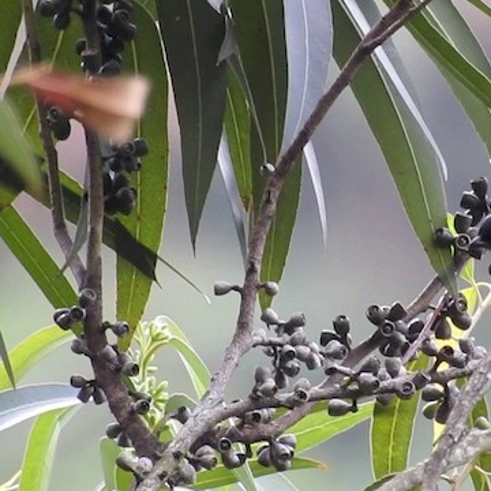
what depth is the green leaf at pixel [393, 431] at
0.753 m.

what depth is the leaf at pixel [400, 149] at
0.735 m.

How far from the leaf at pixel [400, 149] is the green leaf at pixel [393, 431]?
0.120 m.

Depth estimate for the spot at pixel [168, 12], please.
0.703 m.

